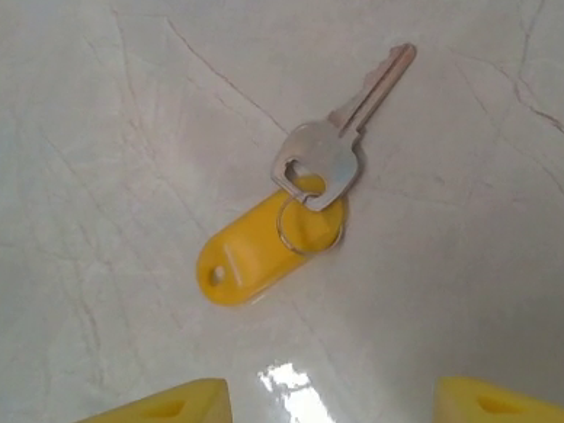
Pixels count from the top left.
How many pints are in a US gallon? There are 8 pints in a US gallon.
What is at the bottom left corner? It is a yellow gripper finger.
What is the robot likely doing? It seems to be getting ready to pick up a key on a ring with a tag.
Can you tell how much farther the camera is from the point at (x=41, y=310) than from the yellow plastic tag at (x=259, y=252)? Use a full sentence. The extra depth of the point at (x=41, y=310) over the yellow plastic tag at (x=259, y=252) is 0.039 m.
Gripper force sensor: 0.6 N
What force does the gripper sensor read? The gripper force sensor reads 0.6 N.
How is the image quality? The image is a little soft, with a bright glare reflected off the shiny surface.
